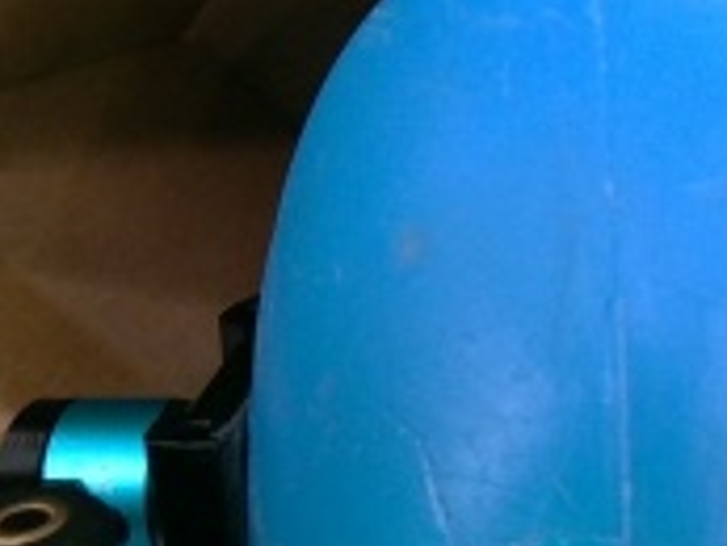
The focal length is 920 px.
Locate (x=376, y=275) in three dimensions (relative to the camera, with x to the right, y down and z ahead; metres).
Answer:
(0.001, 0.000, 0.070)

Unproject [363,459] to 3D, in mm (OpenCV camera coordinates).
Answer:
(0, 14, 67)

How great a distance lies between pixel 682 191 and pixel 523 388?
1.9 cm

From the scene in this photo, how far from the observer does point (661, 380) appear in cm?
6.2

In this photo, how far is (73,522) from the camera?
72 millimetres

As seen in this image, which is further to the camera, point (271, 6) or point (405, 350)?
point (271, 6)

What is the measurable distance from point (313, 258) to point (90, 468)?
2.6 centimetres

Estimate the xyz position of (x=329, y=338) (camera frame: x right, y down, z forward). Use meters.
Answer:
(-0.002, 0.005, 0.071)

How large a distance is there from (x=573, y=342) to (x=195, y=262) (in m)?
0.096

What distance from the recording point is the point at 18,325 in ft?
0.365

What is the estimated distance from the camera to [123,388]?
0.114 metres

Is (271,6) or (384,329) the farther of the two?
(271,6)

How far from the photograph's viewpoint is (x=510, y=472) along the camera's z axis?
0.206ft

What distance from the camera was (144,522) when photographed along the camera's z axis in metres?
0.080

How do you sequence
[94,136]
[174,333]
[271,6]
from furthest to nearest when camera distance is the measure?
[271,6] > [94,136] > [174,333]

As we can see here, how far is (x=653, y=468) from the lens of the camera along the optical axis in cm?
6.0

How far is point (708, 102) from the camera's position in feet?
0.221

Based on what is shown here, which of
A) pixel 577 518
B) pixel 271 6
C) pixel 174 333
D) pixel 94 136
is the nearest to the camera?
pixel 577 518

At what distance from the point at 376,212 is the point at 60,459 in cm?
3.4

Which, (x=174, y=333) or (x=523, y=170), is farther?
(x=174, y=333)

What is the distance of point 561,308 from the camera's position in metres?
0.065

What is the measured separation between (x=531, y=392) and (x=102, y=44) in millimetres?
142

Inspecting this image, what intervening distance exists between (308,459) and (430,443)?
0.010 meters
